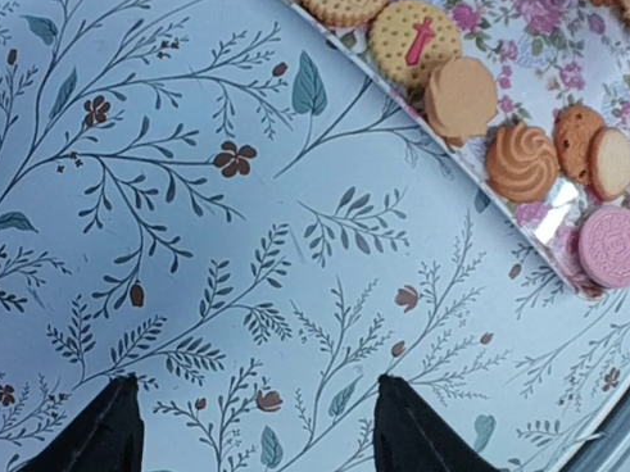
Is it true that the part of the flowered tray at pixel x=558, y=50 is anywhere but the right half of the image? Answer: No
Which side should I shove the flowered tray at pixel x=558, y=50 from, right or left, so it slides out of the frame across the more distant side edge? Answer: Right
